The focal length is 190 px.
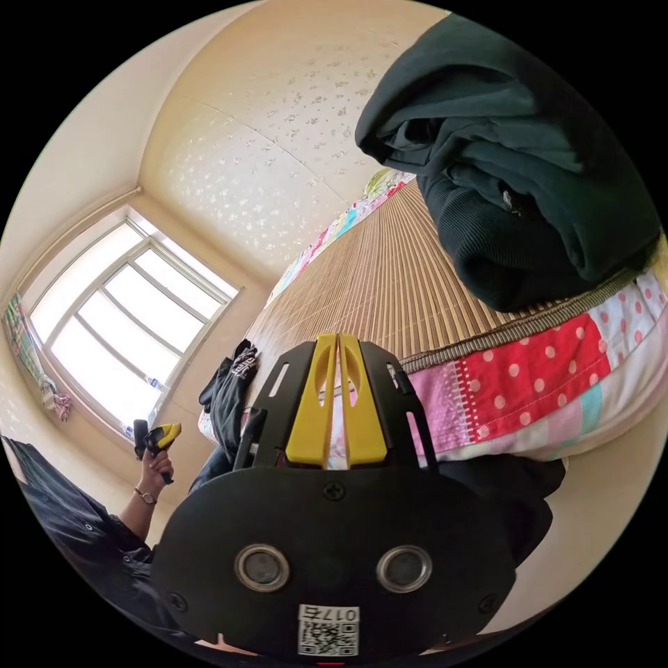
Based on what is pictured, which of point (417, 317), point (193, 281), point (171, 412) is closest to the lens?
point (417, 317)

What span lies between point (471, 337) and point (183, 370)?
1747mm

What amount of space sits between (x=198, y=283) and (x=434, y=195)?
2.271 m

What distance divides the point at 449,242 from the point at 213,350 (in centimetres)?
176.8

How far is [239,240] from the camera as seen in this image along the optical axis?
1.713 meters

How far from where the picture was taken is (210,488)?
0.041 m

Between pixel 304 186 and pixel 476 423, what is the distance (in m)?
1.730

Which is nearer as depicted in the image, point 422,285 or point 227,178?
point 422,285

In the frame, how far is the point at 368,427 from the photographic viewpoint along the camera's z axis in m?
0.067

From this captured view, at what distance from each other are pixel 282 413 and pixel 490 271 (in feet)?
0.443

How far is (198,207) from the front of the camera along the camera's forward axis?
1458 mm

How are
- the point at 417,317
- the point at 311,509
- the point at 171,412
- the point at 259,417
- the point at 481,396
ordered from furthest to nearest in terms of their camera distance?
the point at 171,412 > the point at 417,317 > the point at 481,396 > the point at 259,417 > the point at 311,509

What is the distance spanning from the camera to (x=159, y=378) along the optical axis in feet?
4.147

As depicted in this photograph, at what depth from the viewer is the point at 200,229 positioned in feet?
5.416

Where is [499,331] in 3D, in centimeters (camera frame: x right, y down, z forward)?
(11.1, -0.6, 10.1)

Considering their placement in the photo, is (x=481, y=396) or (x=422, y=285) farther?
(x=422, y=285)

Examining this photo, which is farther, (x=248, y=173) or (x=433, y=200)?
(x=248, y=173)

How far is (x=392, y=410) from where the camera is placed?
72 mm

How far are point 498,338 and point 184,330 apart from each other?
212.3 cm

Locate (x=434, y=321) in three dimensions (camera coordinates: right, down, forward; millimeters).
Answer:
(86, -16, 149)

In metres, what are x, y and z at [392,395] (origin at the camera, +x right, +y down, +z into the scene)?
(0.025, 0.023, 0.078)

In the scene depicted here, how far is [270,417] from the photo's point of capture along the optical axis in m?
0.070

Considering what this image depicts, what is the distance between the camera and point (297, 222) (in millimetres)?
1488
